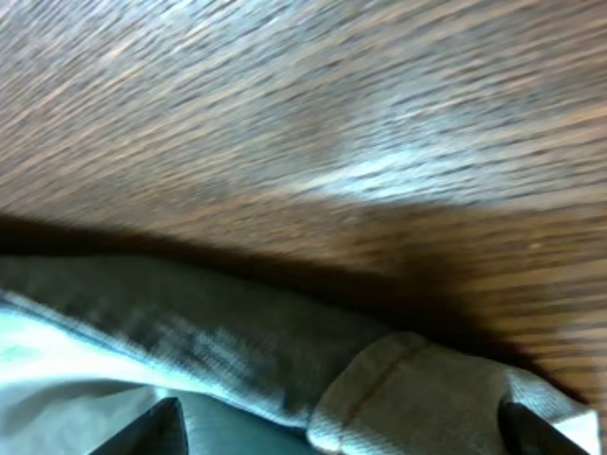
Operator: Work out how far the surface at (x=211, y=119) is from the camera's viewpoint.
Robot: Looks like 91 millimeters.
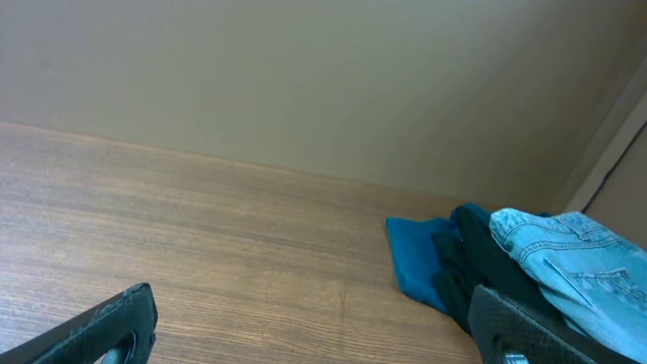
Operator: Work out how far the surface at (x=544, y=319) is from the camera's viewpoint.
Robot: Looks like 71 millimeters.
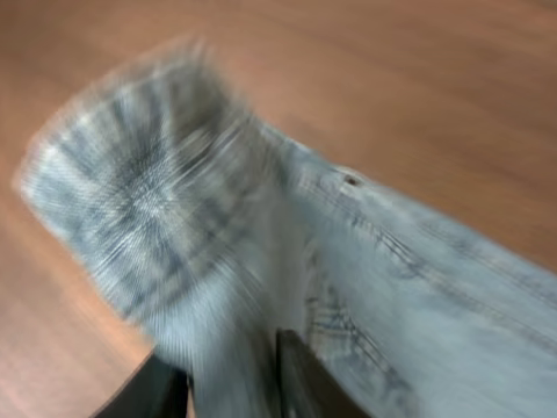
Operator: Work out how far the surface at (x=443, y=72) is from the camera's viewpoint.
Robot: Looks like 284 millimeters.
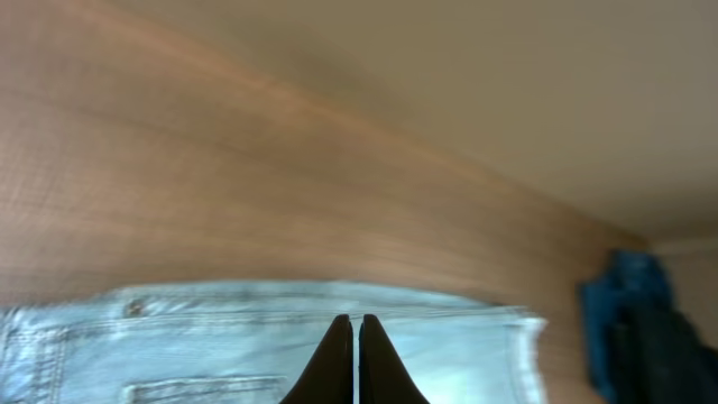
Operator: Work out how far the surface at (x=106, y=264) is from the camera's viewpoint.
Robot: Looks like 249 millimeters.
